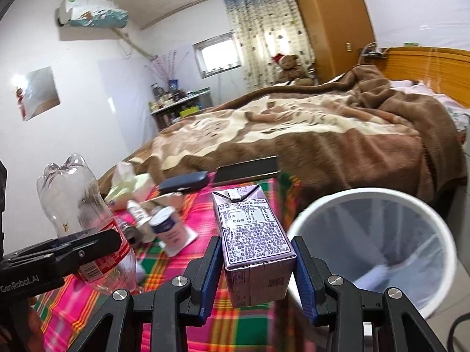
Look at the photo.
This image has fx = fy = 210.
Set the gripper width for the purple drink carton: how wide is it?
Options: 96 mm | 57 mm | 35 mm

35 mm

camera to the white trash bin distance pls
Options: 319 mm | 222 mm | 155 mm | 458 mm

319 mm

